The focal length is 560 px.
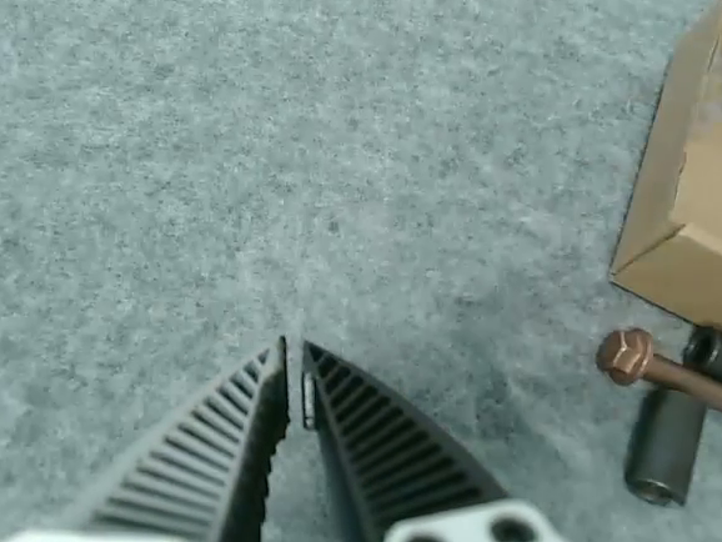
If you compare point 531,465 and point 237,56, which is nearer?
point 531,465

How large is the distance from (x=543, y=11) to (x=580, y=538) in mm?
237

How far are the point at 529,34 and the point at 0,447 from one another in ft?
0.88

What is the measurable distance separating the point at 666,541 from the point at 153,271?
0.593 ft

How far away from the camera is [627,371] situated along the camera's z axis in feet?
0.60

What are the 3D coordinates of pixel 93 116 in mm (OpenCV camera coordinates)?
(-104, -60, 219)

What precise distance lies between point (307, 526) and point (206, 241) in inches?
3.92

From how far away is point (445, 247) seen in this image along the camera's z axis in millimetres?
209

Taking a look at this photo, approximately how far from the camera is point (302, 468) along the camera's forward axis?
165mm

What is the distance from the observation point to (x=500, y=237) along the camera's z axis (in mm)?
214

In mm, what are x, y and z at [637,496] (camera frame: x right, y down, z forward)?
(84, 69, 172)

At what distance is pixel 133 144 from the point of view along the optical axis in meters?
0.21

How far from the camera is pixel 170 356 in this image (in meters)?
0.18

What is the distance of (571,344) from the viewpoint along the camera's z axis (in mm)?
196

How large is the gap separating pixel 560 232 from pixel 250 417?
15.6 cm

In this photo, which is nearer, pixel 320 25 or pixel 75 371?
pixel 75 371

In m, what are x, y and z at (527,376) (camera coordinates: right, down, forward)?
(0.056, 0.035, 0.189)

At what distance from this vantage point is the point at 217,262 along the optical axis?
0.637 ft

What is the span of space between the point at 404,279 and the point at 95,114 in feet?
0.45

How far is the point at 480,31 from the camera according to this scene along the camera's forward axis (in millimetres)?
267
